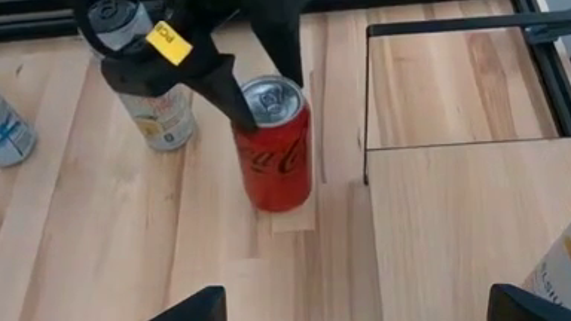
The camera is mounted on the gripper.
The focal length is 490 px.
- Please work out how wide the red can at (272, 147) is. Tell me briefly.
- roughly 2.4 inches
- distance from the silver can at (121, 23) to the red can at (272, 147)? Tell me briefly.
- Approximately 6.4 inches.
